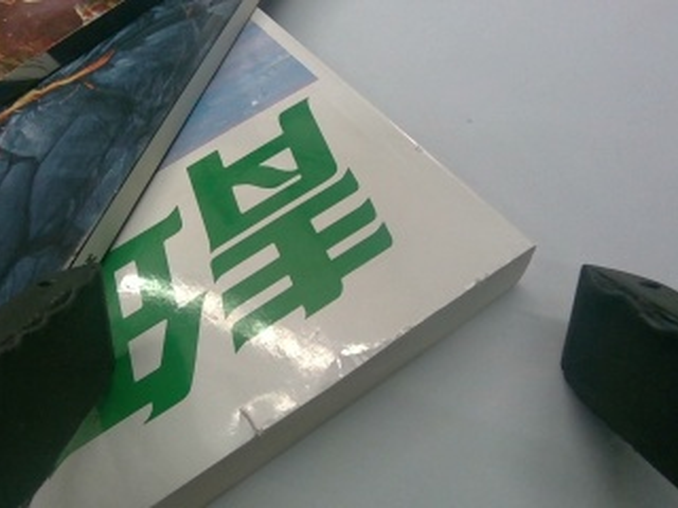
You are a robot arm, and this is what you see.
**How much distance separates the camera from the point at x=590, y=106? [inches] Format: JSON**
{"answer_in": 5}

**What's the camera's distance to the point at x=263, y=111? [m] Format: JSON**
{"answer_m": 0.12}

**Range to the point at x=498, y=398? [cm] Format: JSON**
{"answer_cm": 10}

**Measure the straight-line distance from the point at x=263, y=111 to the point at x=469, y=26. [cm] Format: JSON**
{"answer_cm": 8}

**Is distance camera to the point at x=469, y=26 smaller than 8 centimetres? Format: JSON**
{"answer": false}

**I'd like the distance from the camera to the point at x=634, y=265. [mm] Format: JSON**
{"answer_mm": 110}

